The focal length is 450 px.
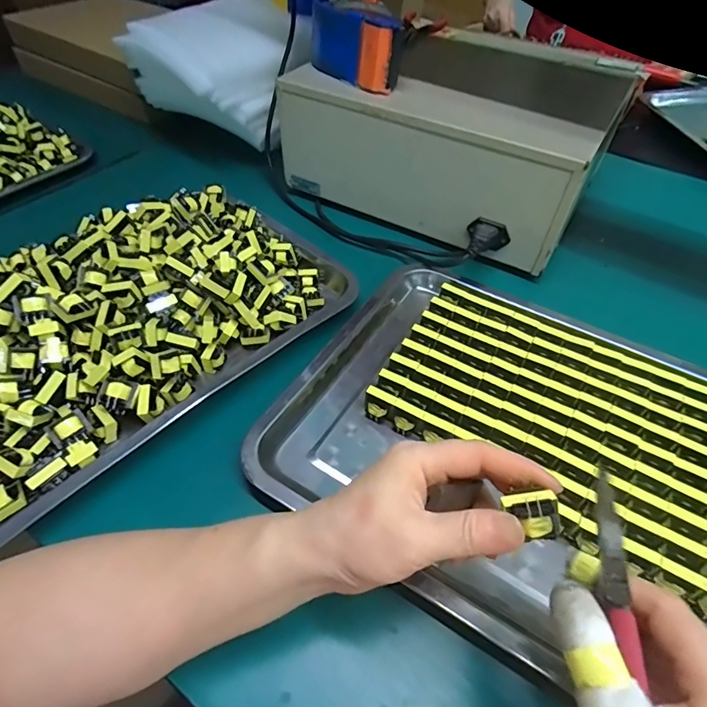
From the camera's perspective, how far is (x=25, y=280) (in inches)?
14.03

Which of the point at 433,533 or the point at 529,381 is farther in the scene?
the point at 529,381

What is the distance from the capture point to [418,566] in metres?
0.207

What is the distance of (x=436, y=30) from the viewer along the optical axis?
615 millimetres

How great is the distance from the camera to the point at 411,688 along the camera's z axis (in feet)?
0.834

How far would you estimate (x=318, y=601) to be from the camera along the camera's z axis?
26.6 cm

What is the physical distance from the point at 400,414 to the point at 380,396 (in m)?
0.021

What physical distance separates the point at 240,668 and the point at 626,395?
0.343 metres

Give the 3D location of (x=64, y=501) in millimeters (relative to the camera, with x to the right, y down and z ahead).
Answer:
(-190, 97, 299)

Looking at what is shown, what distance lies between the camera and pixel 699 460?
1.107 feet

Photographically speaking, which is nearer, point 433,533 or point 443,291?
point 433,533

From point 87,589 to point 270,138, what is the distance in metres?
0.537

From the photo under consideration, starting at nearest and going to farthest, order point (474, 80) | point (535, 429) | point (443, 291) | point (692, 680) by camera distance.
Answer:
1. point (692, 680)
2. point (535, 429)
3. point (443, 291)
4. point (474, 80)

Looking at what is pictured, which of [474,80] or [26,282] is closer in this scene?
[26,282]

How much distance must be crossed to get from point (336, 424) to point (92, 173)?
0.528 m

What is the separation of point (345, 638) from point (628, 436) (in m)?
0.249

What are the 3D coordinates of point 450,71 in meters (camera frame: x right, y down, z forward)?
(0.130, -0.376, 0.604)

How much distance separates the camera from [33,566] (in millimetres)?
241

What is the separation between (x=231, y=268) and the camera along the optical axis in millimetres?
406

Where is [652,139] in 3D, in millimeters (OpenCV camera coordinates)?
(485, -346, 734)

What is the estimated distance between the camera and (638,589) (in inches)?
7.79

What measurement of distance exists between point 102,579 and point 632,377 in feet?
1.345

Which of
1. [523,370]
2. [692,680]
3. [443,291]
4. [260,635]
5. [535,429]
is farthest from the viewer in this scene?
[443,291]
